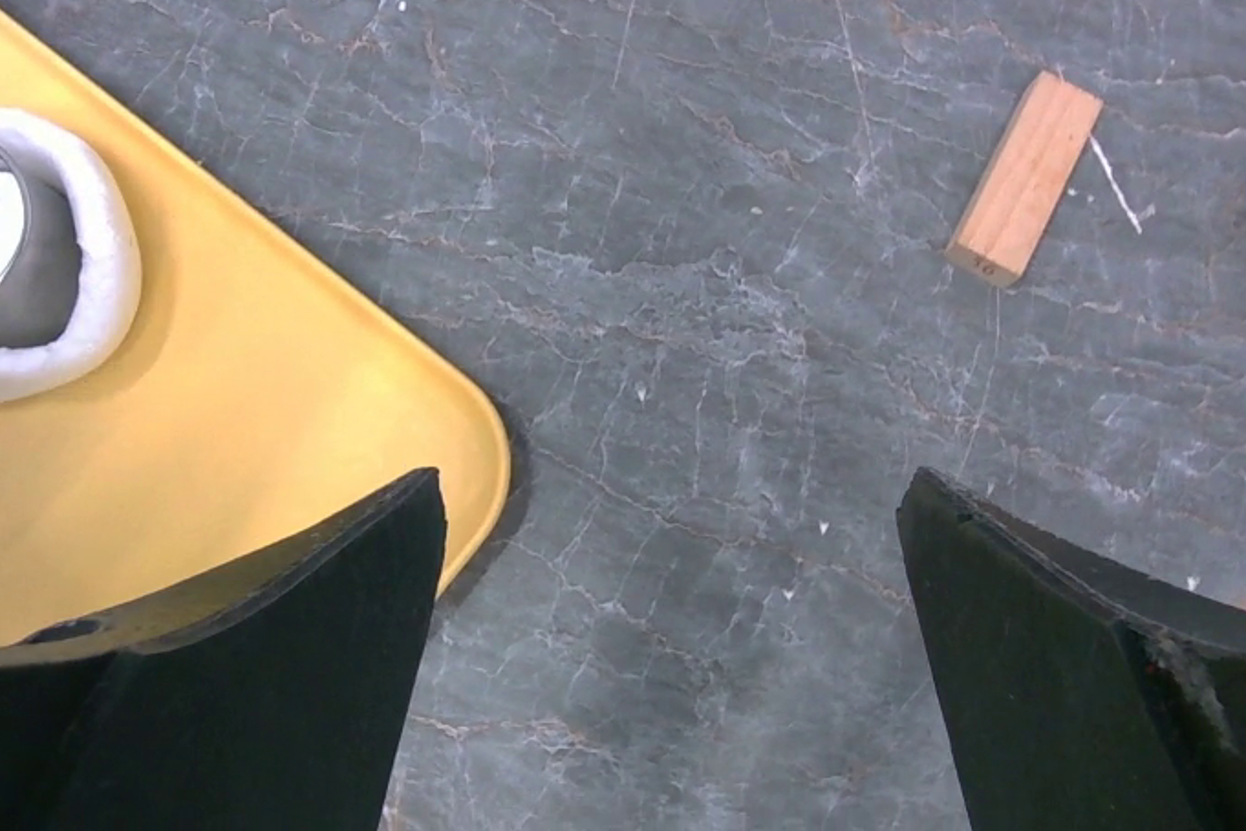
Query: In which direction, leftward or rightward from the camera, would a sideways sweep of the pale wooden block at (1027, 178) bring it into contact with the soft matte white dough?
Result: Leftward.
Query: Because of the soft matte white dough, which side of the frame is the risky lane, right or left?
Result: Left.
